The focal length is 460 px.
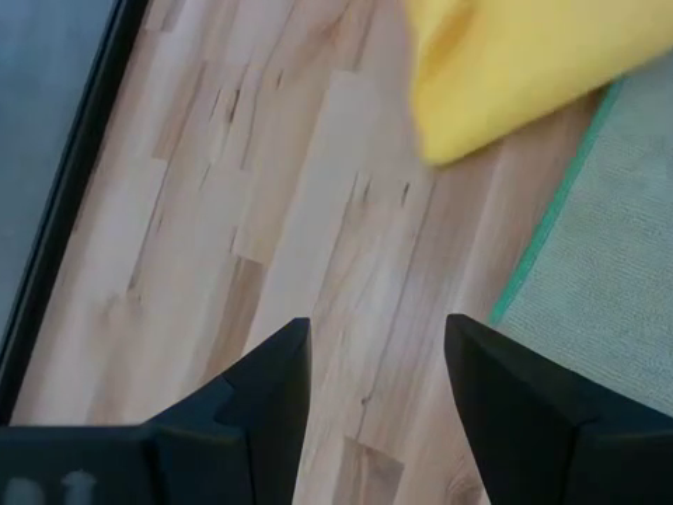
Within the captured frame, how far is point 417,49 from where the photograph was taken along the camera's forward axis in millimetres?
278

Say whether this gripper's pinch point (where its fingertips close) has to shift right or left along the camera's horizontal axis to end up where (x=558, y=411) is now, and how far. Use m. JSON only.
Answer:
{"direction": "right", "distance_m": 0.021}

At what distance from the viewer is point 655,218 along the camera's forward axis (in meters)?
0.229

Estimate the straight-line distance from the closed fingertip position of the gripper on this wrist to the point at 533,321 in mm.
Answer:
152

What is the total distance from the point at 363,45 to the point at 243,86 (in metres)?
0.103

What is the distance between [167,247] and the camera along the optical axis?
14.49 inches

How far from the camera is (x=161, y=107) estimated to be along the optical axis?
1.308 feet

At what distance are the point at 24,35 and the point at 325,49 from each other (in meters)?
2.418

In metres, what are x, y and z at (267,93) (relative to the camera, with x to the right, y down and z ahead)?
(-0.054, -0.123, 0.351)

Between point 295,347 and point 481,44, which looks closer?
point 295,347

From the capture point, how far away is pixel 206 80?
381 mm

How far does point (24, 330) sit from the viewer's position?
41.0cm

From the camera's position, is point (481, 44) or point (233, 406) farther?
point (481, 44)

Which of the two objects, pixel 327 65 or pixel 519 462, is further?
pixel 327 65

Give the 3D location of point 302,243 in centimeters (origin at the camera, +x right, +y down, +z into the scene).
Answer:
(-2.4, -0.6, 31.5)

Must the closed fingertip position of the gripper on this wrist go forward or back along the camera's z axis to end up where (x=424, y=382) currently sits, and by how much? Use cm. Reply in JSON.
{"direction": "forward", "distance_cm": 15.5}

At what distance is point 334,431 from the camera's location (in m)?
0.282

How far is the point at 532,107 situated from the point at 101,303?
0.363 m

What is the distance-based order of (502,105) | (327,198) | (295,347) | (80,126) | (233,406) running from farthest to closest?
(80,126), (327,198), (502,105), (295,347), (233,406)

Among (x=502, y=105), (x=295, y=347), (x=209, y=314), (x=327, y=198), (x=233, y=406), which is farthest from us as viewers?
(x=209, y=314)

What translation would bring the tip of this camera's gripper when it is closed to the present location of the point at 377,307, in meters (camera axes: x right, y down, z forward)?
(0.016, 0.014, 0.175)

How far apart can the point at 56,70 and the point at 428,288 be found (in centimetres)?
221.8

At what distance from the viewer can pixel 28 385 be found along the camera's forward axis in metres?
0.412

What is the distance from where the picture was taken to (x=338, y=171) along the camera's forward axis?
31.3 cm

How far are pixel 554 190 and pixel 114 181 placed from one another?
36.0cm

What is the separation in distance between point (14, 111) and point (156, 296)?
2203mm

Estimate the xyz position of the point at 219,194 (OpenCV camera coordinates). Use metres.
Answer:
(-0.091, -0.045, 0.354)
